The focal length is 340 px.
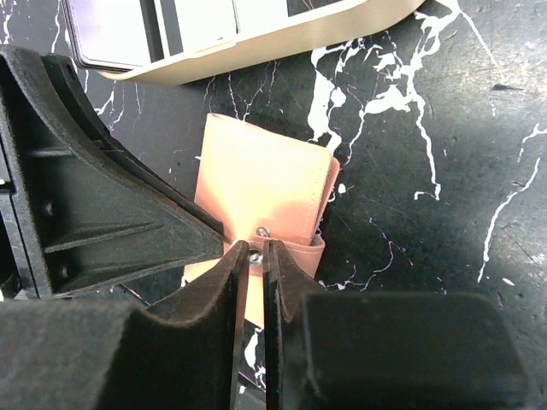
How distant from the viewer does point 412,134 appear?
0.475 ft

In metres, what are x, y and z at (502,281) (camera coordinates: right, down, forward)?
(0.094, 0.030, 0.137)

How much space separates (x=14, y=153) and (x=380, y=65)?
14.9 cm

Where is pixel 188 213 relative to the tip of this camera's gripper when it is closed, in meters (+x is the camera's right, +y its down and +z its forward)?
(-0.034, -0.014, 0.017)

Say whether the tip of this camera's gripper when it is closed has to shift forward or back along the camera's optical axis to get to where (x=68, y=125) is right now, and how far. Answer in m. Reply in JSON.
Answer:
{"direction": "back", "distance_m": 0.020}

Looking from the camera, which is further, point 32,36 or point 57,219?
point 32,36

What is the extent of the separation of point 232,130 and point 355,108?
6.1 centimetres

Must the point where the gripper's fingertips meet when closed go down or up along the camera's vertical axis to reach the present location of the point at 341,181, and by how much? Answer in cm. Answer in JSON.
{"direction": "up", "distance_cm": 3.0}

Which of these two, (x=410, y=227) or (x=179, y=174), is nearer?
(x=410, y=227)

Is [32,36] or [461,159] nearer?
[461,159]

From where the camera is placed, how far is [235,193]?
0.178 meters

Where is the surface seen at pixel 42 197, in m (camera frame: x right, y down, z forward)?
(-0.094, -0.004, 0.135)

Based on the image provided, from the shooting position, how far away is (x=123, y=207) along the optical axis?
151 millimetres

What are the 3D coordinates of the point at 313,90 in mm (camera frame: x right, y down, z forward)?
(19, -58, 164)

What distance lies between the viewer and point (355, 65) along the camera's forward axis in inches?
5.98

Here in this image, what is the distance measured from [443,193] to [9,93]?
0.560 feet

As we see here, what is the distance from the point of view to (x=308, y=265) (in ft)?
0.539

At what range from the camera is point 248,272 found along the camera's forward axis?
0.520ft

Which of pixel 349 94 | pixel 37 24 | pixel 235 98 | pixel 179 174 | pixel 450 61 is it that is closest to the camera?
pixel 450 61

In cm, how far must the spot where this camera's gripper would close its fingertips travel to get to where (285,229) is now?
2.3

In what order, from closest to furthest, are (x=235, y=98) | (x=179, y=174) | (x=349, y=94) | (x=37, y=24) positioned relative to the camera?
(x=349, y=94) → (x=235, y=98) → (x=179, y=174) → (x=37, y=24)

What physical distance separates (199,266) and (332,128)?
0.351 feet

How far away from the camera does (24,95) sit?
0.124 meters

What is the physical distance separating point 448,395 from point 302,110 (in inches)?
6.08

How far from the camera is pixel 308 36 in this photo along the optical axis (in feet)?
0.436

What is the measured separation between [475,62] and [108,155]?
16.5 centimetres

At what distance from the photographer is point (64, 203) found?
0.143 m
